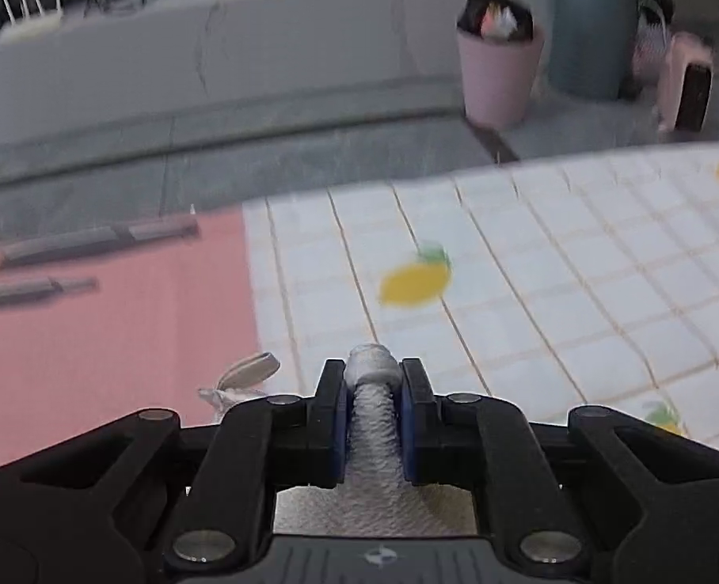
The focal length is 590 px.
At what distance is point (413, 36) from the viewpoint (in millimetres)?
1444

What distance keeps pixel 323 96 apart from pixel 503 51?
1.683 ft

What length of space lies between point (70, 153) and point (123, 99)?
0.20 meters

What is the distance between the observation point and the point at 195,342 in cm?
34.9

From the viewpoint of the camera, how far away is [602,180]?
45.5 cm

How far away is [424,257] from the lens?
39.9 centimetres

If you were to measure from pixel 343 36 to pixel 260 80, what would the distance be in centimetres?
24.0

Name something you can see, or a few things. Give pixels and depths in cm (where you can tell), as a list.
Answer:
- white towel (374, 438)
- pink cloth (85, 339): 35.0 cm
- pink bin (500, 77): 121.6 cm

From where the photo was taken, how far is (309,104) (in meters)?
1.44

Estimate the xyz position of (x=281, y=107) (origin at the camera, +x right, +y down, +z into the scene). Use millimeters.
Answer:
(-200, -466, 1446)

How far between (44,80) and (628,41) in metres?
1.52

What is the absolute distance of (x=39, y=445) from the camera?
291mm

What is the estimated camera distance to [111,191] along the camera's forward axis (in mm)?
1194

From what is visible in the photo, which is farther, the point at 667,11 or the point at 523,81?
the point at 667,11

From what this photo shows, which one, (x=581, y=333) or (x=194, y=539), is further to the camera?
(x=581, y=333)

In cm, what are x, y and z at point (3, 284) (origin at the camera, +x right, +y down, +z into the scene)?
(-26.4, 0.0, 38.4)

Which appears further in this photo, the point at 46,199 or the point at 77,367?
the point at 46,199

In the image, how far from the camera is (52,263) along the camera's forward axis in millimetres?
400
